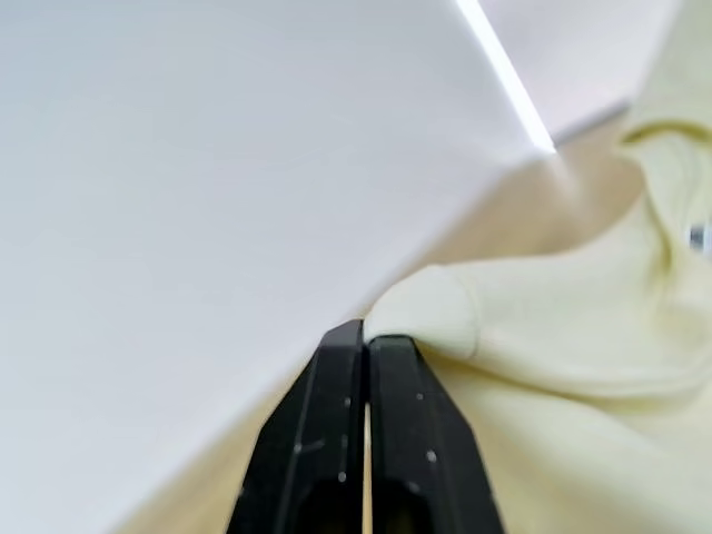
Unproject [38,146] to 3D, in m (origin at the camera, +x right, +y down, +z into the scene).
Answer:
(-0.399, -0.172, 0.408)

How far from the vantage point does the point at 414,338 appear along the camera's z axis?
0.084 meters

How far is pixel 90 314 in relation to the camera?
428 millimetres

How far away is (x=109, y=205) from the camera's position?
437 mm

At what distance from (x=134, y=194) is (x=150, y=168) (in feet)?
0.134

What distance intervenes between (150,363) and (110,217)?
0.647ft

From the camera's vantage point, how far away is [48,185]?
0.412m

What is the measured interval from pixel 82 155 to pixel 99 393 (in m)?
0.303

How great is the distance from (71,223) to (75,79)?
18.3 centimetres

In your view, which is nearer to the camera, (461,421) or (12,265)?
(461,421)

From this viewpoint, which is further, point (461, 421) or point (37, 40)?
point (37, 40)

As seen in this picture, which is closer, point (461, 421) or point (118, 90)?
point (461, 421)

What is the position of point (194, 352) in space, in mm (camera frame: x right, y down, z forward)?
(-236, 91, 469)

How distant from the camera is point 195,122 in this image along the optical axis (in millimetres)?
473

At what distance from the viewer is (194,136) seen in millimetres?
472

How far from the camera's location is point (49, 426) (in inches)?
16.14

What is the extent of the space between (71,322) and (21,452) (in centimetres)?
16.6

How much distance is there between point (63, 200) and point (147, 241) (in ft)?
0.335

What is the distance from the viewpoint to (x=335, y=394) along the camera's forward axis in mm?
65

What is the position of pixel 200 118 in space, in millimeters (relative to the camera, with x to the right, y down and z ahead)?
(-229, -237, 476)

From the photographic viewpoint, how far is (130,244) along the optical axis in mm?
445
